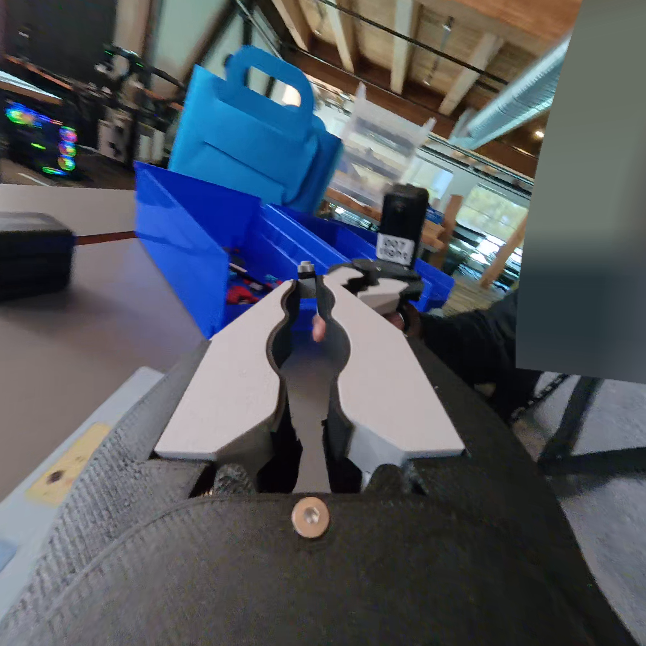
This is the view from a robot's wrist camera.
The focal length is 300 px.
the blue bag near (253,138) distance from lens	22.5 in
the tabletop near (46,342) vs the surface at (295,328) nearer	The tabletop near (46,342)
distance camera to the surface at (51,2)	105.7 in
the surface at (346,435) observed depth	2.8 in
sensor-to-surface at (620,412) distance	10.9 in
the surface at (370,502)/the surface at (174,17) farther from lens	The surface at (174,17)
